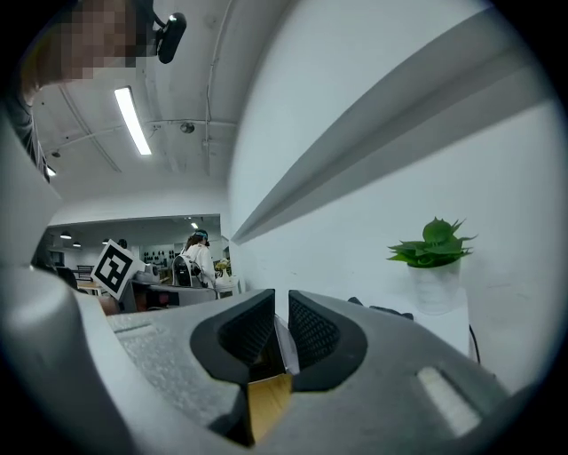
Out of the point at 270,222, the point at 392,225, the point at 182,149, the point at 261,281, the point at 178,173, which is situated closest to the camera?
the point at 392,225

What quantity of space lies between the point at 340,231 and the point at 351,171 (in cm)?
24.0

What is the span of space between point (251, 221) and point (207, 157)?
2019 millimetres

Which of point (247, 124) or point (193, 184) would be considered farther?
point (193, 184)

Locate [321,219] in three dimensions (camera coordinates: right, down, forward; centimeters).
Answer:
(18.7, -3.1, 61.3)

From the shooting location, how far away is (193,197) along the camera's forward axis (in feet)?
8.908

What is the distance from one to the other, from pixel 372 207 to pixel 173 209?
3.395m

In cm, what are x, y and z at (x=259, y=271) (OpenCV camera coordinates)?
(-27.4, 56.7, 160.0)

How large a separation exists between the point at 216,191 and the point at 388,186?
3310 mm

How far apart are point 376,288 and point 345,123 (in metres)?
0.536

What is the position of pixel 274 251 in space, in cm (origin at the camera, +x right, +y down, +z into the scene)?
(-6.0, 21.6, 112.8)

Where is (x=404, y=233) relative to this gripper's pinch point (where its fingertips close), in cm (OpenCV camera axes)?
(35.9, -3.1, 20.0)

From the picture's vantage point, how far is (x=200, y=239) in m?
1.637

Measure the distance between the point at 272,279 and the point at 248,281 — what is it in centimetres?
131.8

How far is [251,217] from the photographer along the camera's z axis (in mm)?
1215

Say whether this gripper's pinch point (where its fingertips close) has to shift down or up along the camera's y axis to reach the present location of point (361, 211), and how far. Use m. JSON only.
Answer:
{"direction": "up", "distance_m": 0.101}

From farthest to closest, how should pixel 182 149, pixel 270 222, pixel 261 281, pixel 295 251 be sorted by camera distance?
pixel 182 149 > pixel 261 281 > pixel 270 222 > pixel 295 251

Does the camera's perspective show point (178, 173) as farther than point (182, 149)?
Yes

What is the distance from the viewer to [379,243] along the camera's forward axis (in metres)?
0.380

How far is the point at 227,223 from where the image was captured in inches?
117.24

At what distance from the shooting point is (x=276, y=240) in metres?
1.077

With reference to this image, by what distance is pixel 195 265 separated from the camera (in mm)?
1282

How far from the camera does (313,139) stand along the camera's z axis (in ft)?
1.241

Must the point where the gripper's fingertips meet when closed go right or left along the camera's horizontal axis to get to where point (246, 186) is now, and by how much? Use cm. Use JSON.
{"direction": "left", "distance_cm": 32.4}

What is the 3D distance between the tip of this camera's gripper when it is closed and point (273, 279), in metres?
1.200

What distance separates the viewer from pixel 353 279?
478 mm

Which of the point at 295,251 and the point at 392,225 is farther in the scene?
the point at 295,251
